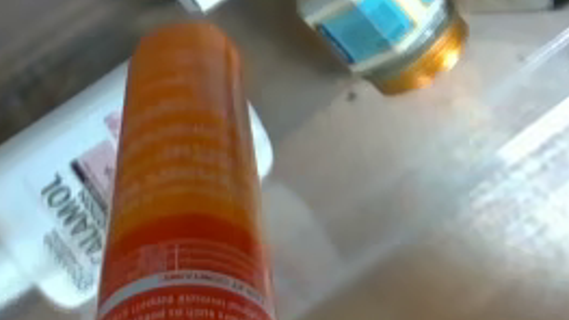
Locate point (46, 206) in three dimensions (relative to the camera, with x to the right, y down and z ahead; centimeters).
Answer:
(-7.8, 1.5, 22.2)

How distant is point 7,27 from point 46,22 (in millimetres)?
14

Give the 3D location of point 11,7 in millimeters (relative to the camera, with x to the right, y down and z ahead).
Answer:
(-96, -54, 242)

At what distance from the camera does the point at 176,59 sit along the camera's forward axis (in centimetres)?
14.8

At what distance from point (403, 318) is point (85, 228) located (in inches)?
6.28

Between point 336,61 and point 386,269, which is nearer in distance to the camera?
point 336,61

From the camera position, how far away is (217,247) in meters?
0.10

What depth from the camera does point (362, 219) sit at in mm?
305

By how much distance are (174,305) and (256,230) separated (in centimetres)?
2.6

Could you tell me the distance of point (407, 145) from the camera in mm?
308

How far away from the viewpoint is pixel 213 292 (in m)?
0.10

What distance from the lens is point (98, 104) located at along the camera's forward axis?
228 millimetres

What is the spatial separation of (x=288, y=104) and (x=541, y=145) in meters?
0.12

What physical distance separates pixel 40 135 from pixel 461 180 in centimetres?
18.5

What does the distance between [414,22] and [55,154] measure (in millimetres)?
128

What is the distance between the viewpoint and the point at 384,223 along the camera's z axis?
309 mm

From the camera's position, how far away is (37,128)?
22.5 cm

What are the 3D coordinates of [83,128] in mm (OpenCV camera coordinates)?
(-66, -10, 226)

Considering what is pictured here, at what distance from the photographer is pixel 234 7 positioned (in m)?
0.27
